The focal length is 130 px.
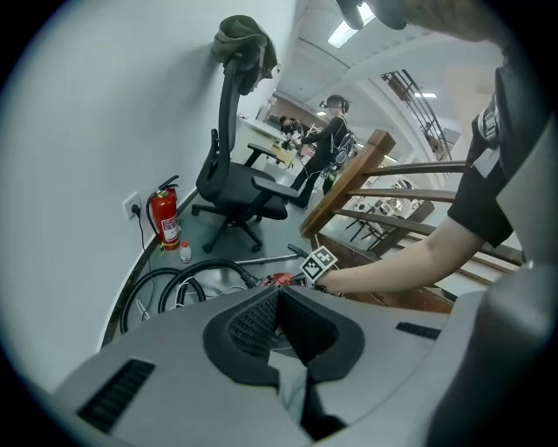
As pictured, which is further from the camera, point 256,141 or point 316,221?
point 316,221

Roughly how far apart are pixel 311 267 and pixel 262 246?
836 millimetres

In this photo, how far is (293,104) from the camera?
13.832ft

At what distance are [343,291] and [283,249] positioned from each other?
96.2 cm

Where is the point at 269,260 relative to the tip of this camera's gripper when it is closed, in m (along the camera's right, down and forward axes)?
(-0.077, 0.278, 0.993)

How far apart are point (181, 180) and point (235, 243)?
646mm

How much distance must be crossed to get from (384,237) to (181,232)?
2744 millimetres

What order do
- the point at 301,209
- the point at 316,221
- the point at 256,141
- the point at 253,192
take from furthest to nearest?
the point at 301,209 > the point at 316,221 > the point at 256,141 > the point at 253,192

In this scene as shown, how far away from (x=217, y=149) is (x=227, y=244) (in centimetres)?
70.4

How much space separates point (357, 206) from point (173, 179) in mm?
3936

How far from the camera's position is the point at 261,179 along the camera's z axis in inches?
23.55

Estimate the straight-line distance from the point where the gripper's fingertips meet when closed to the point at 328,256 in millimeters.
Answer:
325

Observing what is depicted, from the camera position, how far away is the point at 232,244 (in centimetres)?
104.3

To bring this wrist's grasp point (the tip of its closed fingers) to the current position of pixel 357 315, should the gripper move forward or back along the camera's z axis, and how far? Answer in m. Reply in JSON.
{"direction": "back", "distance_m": 0.059}

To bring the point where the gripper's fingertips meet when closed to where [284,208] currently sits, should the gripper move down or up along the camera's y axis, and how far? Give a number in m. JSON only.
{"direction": "up", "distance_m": 0.148}

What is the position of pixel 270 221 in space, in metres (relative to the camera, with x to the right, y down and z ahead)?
(-0.081, -0.009, 1.482)

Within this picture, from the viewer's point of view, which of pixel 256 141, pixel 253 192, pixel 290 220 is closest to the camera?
pixel 253 192

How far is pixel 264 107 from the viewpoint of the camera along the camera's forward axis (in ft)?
7.623

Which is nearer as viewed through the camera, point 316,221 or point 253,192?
point 253,192

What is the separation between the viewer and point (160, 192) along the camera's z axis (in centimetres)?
50.1

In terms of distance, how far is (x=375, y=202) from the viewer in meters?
3.481

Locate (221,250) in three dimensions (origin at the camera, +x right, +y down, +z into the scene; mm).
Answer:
(-435, 218, 969)

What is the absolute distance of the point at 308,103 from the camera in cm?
412.7

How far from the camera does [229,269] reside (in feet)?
2.931

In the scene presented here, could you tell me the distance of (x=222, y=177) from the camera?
59.4 centimetres

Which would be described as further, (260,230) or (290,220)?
(290,220)

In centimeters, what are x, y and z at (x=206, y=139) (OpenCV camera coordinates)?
(-57.8, -66.9, 88.6)
